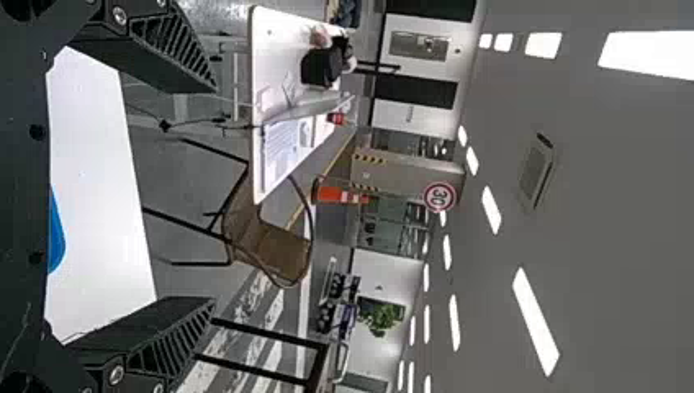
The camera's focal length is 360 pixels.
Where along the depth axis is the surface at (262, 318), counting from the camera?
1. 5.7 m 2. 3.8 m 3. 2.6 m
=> 2
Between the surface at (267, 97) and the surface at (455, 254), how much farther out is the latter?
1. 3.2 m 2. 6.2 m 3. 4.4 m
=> 2
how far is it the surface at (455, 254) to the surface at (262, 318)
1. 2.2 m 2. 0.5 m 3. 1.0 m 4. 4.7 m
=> 4
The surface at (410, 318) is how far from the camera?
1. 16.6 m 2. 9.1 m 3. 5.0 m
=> 2
